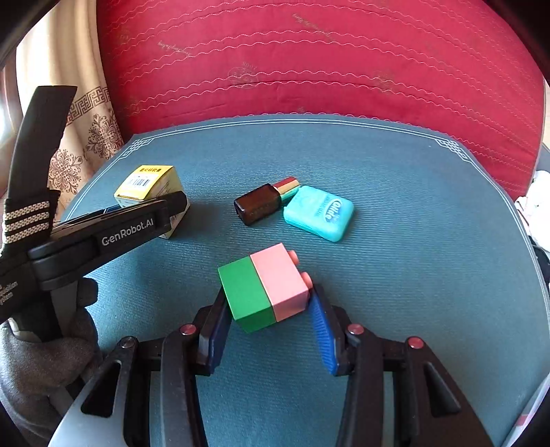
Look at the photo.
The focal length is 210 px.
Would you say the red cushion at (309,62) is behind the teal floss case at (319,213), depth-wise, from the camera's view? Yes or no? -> Yes
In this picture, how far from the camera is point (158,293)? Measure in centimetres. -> 14.4 cm
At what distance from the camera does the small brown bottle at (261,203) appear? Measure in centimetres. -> 16.9 cm
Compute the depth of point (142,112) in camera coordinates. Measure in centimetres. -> 40.9 cm
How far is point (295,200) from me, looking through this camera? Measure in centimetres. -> 16.8 cm
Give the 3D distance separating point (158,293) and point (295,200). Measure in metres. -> 0.131 m
